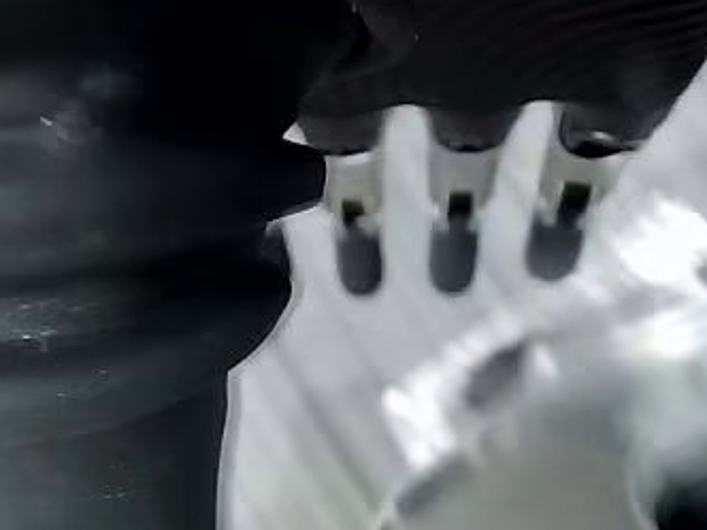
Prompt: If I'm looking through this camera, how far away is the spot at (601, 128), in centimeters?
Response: 12.2 cm from the camera.

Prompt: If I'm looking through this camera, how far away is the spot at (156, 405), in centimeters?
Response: 6.6 cm from the camera.

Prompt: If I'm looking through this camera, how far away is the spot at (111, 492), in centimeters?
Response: 7.1 cm from the camera.

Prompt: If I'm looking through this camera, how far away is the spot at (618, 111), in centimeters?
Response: 11.2 cm from the camera.

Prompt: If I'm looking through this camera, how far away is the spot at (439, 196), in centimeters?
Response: 16.3 cm from the camera.

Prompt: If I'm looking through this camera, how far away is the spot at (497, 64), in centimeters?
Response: 9.4 cm from the camera.

